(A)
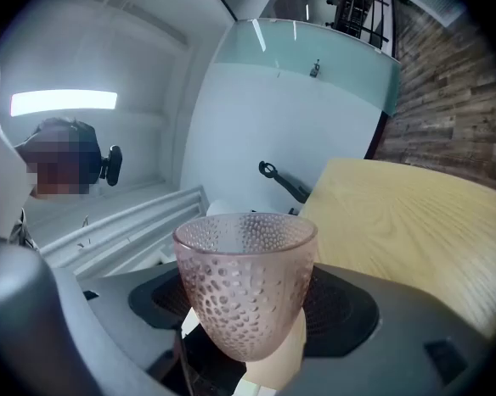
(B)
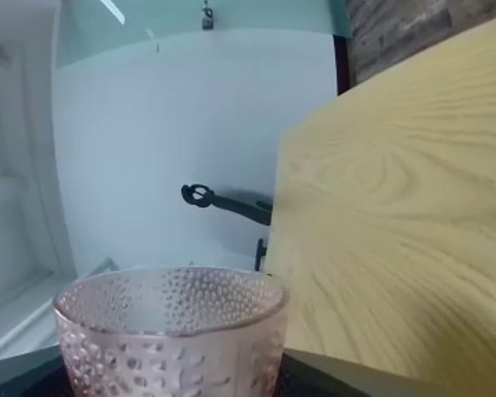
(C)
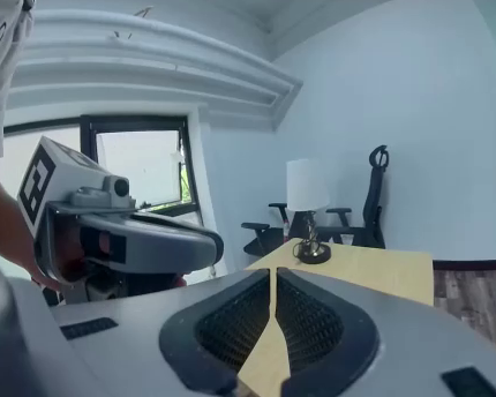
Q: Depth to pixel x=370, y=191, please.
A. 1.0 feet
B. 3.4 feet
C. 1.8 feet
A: B
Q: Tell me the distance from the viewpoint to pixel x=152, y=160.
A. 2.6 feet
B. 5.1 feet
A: B
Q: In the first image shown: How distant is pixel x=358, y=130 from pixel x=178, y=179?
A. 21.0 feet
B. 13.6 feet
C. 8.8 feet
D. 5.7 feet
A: C
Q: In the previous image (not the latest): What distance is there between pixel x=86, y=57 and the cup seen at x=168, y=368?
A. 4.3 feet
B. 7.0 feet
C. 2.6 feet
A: B
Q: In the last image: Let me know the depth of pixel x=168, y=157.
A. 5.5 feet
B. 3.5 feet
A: A
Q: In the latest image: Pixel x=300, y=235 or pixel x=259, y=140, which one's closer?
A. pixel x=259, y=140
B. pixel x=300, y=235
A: B
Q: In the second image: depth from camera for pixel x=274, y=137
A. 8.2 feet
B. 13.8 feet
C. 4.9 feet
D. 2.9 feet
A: C
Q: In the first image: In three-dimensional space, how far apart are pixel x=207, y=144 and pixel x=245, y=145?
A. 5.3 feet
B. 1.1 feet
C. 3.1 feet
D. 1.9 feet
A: D
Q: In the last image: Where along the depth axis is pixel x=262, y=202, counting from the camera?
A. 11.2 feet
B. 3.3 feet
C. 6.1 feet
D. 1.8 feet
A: C
